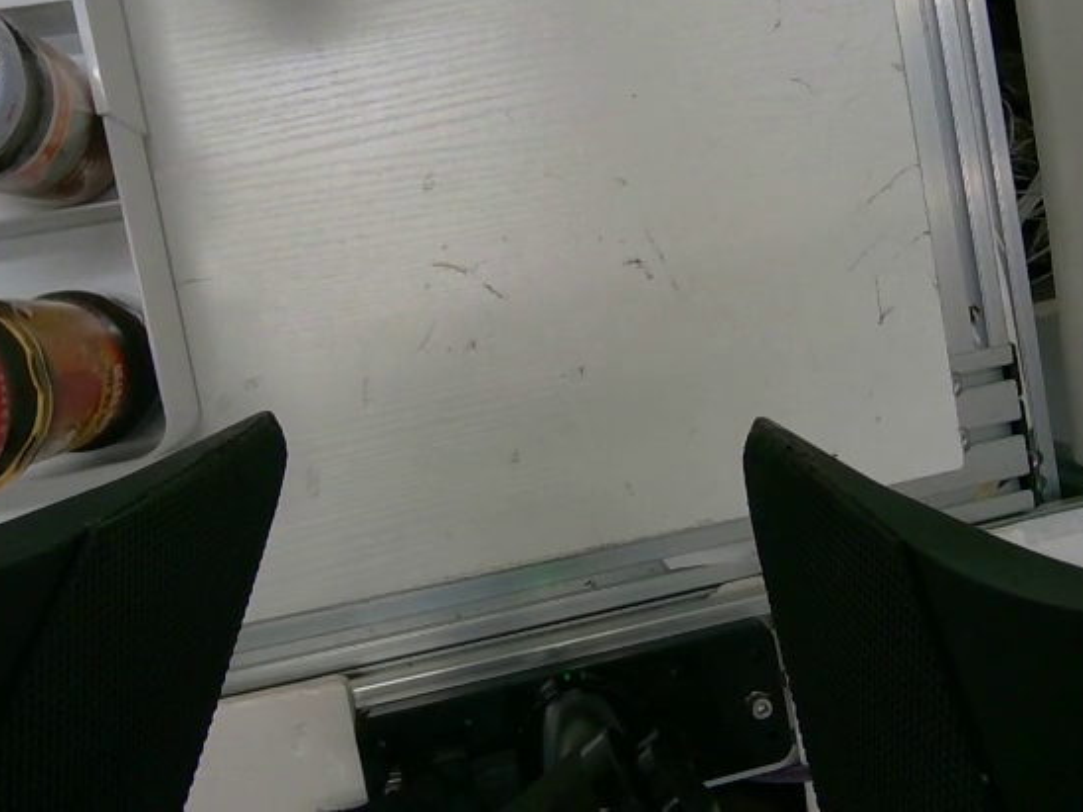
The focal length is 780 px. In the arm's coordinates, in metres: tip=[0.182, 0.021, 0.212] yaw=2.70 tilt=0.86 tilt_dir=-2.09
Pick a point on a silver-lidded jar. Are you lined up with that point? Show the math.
Silver-lidded jar: at (4, 119)
Spot straight below the gripper: (487, 370)
Error right in the picture ≈ -0.155 m
Error up in the picture ≈ 0.084 m
Picture right, in the arm's axes = (cos(yaw), sin(yaw)) = (cos(2.70), sin(2.70)) = (-0.904, 0.427)
Picture up, in the arm's axes = (-sin(yaw), cos(yaw)) = (-0.427, -0.904)
Move = error right × picture right + error up × picture up = -0.155 × (-0.904, 0.427) + 0.084 × (-0.427, -0.904) = (0.104, -0.142) m
New position = tip + move = (0.182, 0.021) + (0.104, -0.142) = (0.286, -0.121) m
Distance to move = √(0.104² + (-0.142)²) = 0.176 m
Lined up (within 0.02 m)? 0.176 ≥ 0.02, so no
